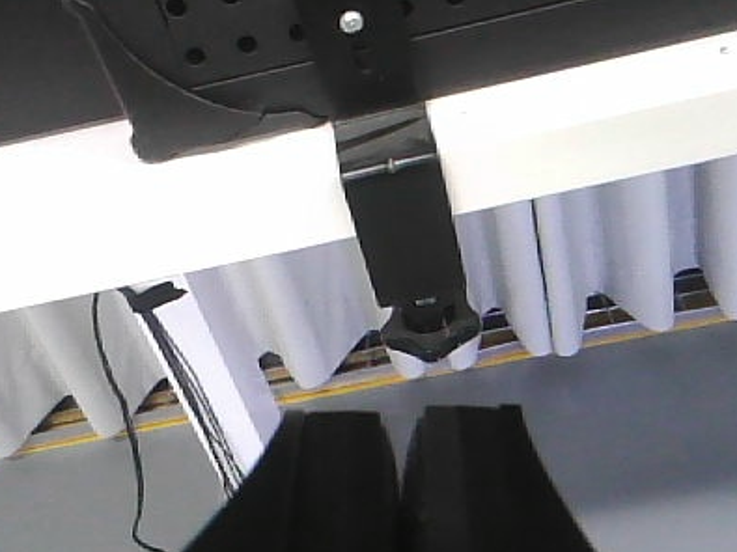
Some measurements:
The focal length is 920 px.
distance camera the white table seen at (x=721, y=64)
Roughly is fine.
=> 28 centimetres
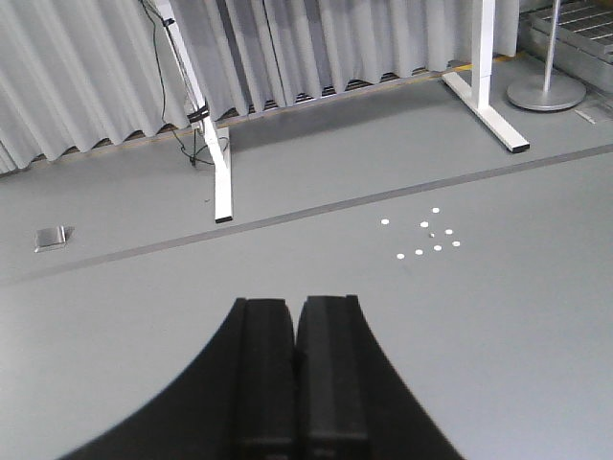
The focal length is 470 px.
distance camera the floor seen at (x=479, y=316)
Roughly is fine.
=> 116 centimetres
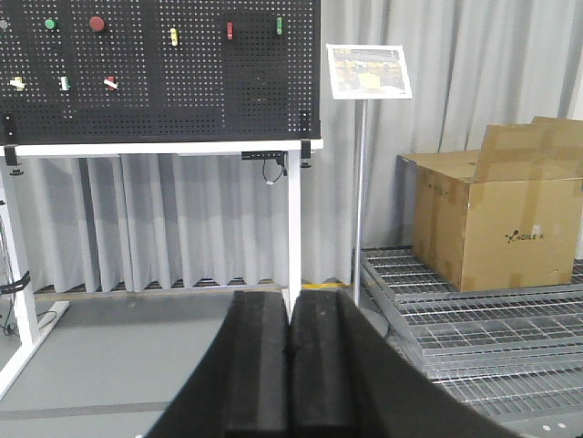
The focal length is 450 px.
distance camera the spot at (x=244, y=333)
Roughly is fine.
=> 9 centimetres
